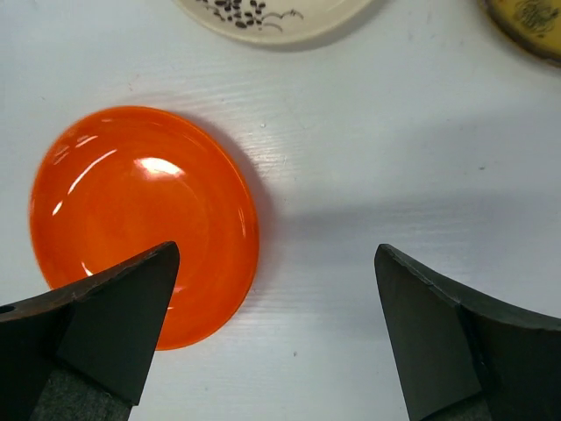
<question>Hit the unloaded orange plate at pixel (133, 179) from its left side, as seen in the image: would it move toward the picture's middle?</question>
<answer>yes</answer>
<question>Suppose the picture is shown in a mirror. Does the unloaded orange plate at pixel (133, 179) then appear on the left?</question>
<answer>no</answer>
